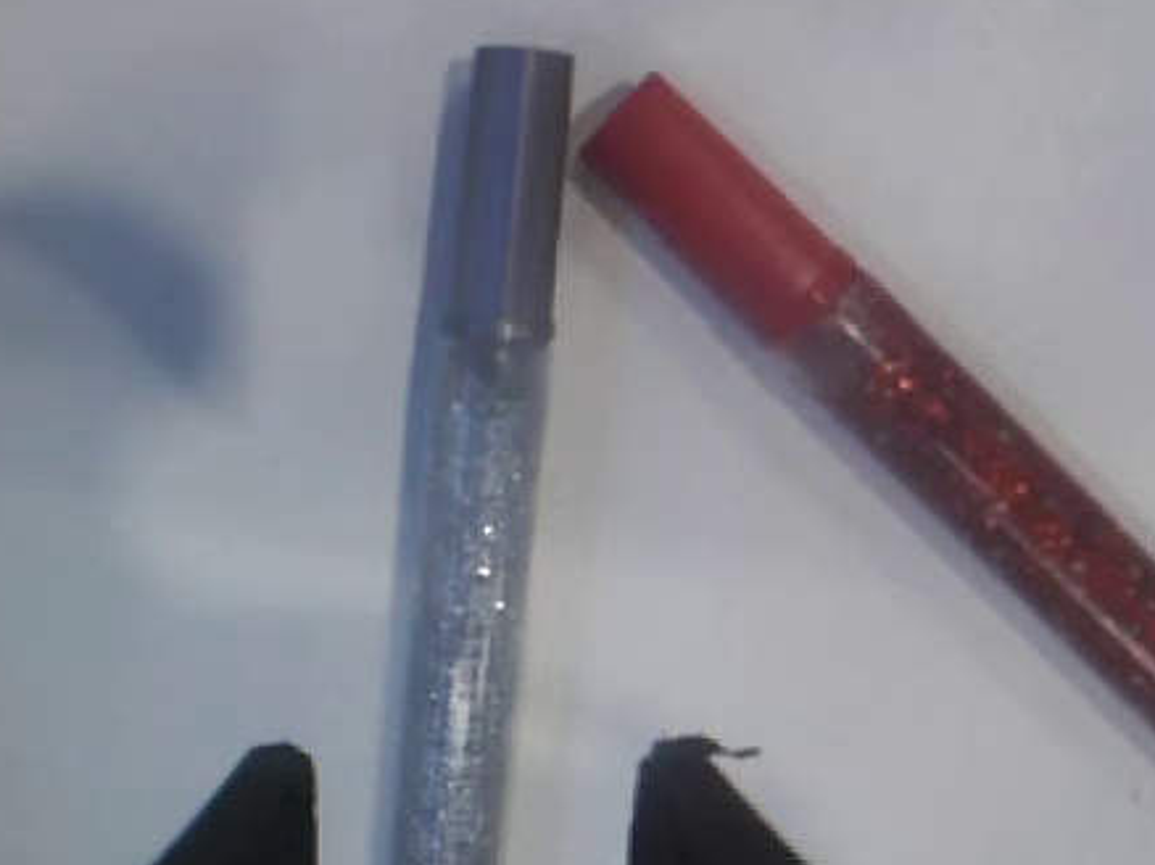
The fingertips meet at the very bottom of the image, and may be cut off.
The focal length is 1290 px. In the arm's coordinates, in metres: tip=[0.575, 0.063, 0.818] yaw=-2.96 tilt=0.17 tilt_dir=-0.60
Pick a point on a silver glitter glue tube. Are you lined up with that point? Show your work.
Silver glitter glue tube: pixel (473, 565)
Where the gripper would land: (512, 654)
Gap right in the picture ≈ -0.005 m
Gap up in the picture ≈ 0.012 m
Picture right, in the arm's axes = (cos(yaw), sin(yaw)) = (cos(-2.96), sin(-2.96)) = (-0.984, -0.181)
Picture up, in the arm's axes = (-sin(yaw), cos(yaw)) = (0.181, -0.984)
Move = gap right * picture right + gap up * picture up = -0.005 * (-0.984, -0.181) + 0.012 * (0.181, -0.984) = (0.007, -0.011) m
Target = tip + move = (0.575, 0.063) + (0.007, -0.011) = (0.582, 0.052) m
Length of the move = sqrt(0.007^2 + (-0.011)^2) = 0.013 m
Lined up (within 0.02 m)? 0.013 < 0.02, so yes
